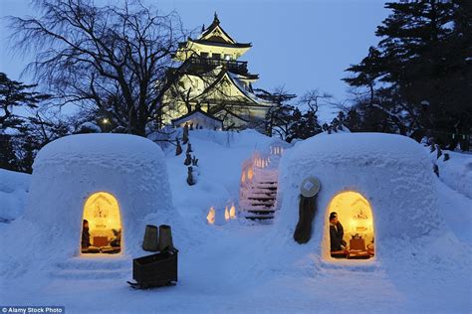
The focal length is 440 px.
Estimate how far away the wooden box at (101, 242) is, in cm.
1066.4
